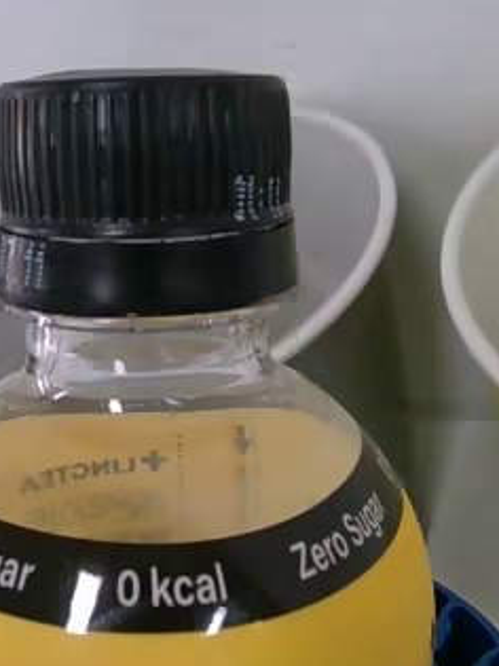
Query: Less than 30 centimetres from the camera: is that where the spot at (434,282) is? Answer yes or no.
Result: No.
Query: what is distance of the spot at (121,3) to the camera
Result: 39.0 centimetres.
Query: Calculate the distance from the spot at (345,174) to the spot at (358,58).
Result: 5.3 centimetres.
Query: Estimate the real-world distance between the spot at (434,282) and the spot at (464,259).
Result: 16.0 centimetres.
Query: What is the depth value of the spot at (339,132)?
Result: 37.7 centimetres.
Query: what is distance between the spot at (121,3) and the spot at (309,115)
Result: 10.6 centimetres.
